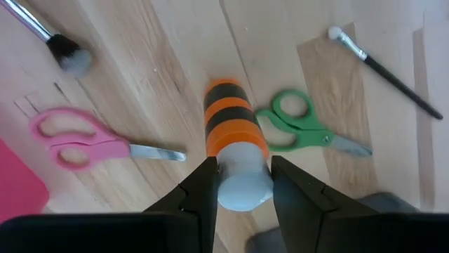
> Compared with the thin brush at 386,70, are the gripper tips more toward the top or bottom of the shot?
Bottom.
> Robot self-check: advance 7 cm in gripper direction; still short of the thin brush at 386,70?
Yes.
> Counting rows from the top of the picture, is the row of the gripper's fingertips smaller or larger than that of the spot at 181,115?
Larger.
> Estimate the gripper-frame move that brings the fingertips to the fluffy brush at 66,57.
11.5 cm to the left, 4.9 cm up, 5.9 cm forward.
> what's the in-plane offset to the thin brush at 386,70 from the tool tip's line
12.2 cm to the right, 3.7 cm up.
